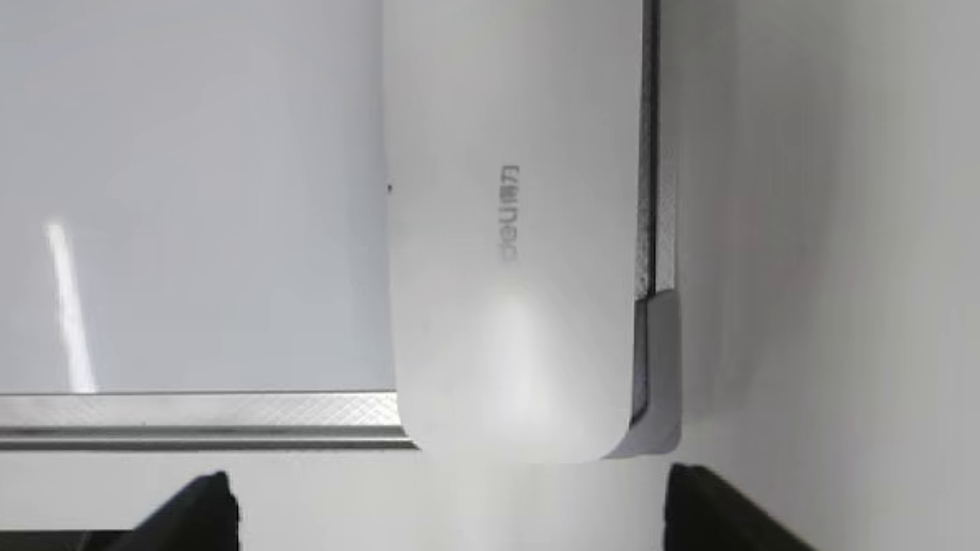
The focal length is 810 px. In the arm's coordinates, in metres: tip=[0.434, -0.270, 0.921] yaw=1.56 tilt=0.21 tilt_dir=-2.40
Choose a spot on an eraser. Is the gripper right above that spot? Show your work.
Eraser: at (517, 219)
Where the gripper would land: (495, 337)
Error right in the picture ~ 0.005 m
Error up in the picture ~ 0.033 m
Picture right, in the arm's axes = (cos(yaw), sin(yaw)) = (cos(1.56), sin(1.56)) = (0.011, 1.000)
Picture up, in the arm's axes = (-sin(yaw), cos(yaw)) = (-1.000, 0.011)
Move = error right * picture right + error up * picture up = 0.005 * (0.011, 1.000) + 0.033 * (-1.000, 0.011) = (-0.033, 0.005) m
New position = tip + move = (0.434, -0.270) + (-0.033, 0.005) = (0.401, -0.265) m
Length of the move = sqrt((-0.033)**2 + 0.005**2) = 0.033 m
Lined up (within 0.02 m)? 0.033 >= 0.02, so no
